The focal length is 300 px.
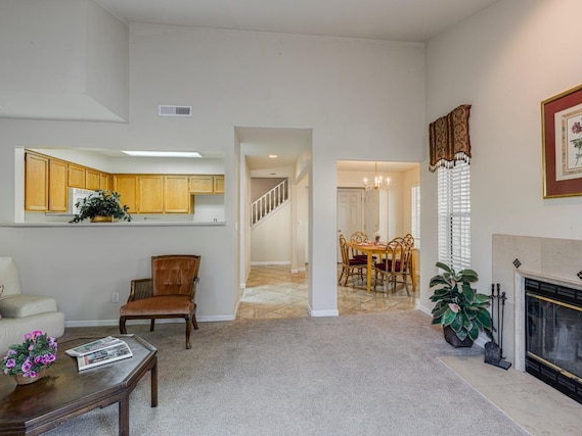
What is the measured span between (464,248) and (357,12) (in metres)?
2.93

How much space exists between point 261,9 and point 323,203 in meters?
2.34

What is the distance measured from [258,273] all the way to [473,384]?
5258 mm

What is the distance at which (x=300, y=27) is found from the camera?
3.71 meters

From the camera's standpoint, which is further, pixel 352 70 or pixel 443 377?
pixel 352 70

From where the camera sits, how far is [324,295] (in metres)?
4.03

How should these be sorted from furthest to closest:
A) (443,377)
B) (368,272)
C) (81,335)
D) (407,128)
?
(368,272) > (407,128) > (81,335) > (443,377)

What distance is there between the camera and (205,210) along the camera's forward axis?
6466mm

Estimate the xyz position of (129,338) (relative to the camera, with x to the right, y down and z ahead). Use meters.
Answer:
(-1.25, 0.93, 2.38)

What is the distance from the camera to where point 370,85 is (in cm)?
405

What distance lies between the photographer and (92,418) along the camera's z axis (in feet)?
6.69

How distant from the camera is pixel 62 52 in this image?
292cm

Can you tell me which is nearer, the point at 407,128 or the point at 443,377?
the point at 443,377

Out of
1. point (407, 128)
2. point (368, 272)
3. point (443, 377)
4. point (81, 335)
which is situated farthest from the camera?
point (368, 272)

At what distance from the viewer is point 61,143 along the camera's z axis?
3.68m

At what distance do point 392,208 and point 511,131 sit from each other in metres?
5.27

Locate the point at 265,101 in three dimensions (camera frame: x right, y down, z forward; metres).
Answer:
(-0.33, -1.50, 3.92)

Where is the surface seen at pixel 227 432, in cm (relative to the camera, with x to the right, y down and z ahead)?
(-39, 133, 188)

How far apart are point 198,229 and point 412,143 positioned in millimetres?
3073

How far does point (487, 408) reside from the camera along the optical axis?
6.73 ft

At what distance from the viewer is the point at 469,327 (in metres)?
2.84

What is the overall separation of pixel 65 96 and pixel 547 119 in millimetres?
4297

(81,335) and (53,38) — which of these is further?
(81,335)
